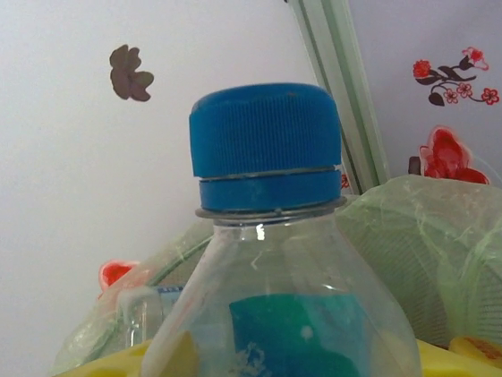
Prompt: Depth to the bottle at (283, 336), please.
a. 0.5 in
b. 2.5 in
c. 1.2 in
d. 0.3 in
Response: b

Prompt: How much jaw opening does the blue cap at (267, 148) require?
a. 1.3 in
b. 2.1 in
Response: a

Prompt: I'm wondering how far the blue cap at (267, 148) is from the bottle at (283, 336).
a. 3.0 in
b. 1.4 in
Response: b

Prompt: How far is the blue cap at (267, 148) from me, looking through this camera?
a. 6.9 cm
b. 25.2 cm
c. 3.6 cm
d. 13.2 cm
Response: a

